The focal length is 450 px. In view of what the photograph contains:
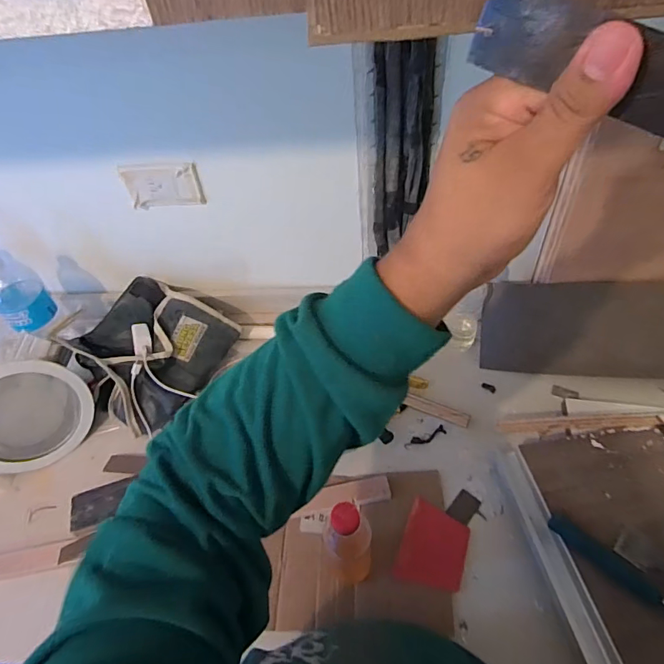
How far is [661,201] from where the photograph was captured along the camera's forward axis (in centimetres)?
61.7

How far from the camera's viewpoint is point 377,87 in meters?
0.58

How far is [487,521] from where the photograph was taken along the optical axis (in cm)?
62.4

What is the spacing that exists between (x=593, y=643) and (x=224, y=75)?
98.0cm

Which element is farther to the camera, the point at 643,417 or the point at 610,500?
the point at 643,417

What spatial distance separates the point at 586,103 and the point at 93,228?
2.909ft

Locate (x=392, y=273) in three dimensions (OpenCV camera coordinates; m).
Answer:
(0.033, -0.032, 0.244)

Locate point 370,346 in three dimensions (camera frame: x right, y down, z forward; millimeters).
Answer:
(21, 8, 251)

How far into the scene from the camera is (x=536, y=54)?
0.19 m

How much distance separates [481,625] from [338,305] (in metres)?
0.50

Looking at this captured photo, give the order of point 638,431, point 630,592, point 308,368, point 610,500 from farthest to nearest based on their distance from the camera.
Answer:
point 638,431 → point 610,500 → point 630,592 → point 308,368

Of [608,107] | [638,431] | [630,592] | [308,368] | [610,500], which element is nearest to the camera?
[608,107]

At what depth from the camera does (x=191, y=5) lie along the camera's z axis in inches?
8.16

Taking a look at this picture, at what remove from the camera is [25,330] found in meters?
0.74

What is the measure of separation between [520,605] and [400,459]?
236mm

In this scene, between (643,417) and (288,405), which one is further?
(643,417)

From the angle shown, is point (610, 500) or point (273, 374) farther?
point (610, 500)

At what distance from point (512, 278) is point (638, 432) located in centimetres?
32.2

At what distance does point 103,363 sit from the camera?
71.6 cm

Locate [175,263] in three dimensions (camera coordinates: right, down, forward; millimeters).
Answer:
(-328, -144, 940)

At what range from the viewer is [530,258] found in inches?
31.47

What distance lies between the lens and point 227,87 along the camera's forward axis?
812 millimetres

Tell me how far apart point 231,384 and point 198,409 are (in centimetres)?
2.9
